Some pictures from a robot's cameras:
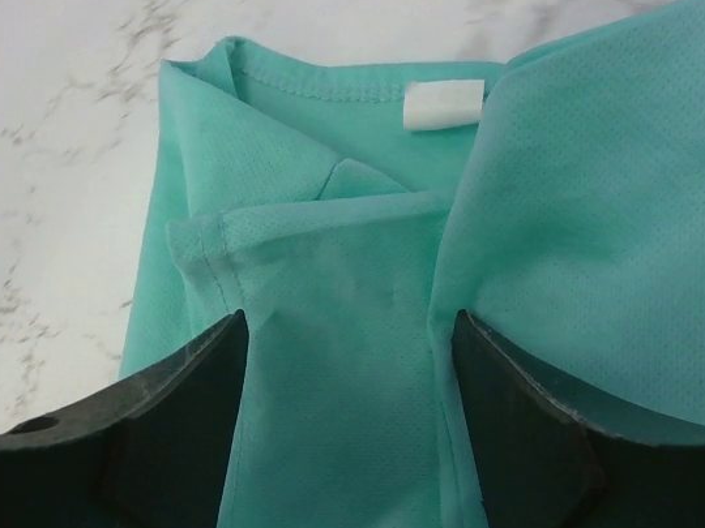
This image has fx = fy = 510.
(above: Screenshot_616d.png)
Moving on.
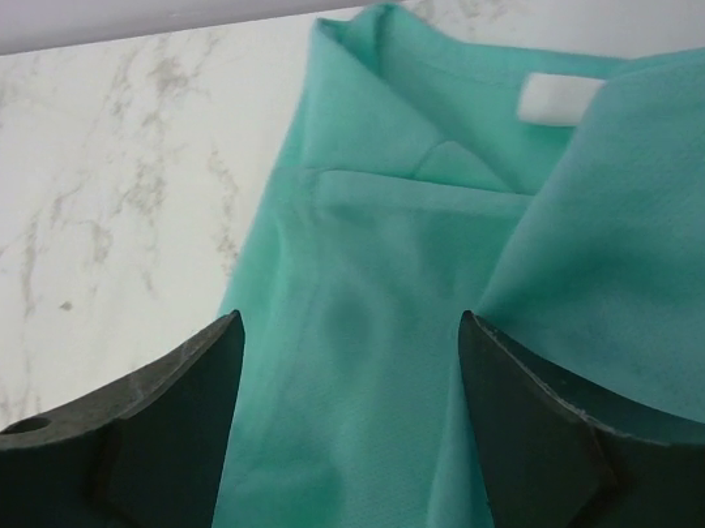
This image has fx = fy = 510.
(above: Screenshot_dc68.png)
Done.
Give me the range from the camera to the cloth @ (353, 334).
16.2 cm
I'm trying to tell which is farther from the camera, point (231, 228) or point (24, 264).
point (24, 264)
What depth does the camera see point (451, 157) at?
16.2 cm
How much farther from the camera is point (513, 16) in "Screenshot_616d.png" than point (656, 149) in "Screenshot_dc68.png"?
4.9 cm
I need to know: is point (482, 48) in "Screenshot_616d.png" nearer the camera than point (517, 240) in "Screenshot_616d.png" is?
no
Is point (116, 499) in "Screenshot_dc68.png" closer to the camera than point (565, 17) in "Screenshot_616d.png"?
yes
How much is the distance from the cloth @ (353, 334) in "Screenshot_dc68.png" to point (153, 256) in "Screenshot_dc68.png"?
14.6 cm
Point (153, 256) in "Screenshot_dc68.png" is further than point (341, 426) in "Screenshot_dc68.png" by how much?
10.6 cm
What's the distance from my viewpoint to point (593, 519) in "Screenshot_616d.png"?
6.5 cm
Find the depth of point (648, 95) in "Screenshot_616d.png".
11.5 cm
